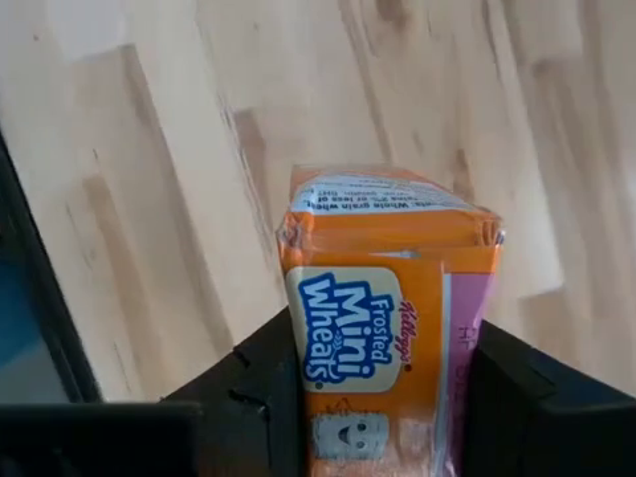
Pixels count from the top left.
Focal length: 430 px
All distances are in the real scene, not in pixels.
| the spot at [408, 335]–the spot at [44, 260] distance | 27.6 centimeters. |
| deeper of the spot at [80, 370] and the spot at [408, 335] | The spot at [80, 370]. |
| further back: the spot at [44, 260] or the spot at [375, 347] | The spot at [44, 260]. |
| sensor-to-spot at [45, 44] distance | 26.2 centimeters. |
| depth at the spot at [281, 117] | 26.5 centimeters. |
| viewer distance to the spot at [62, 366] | 28.4 centimeters. |
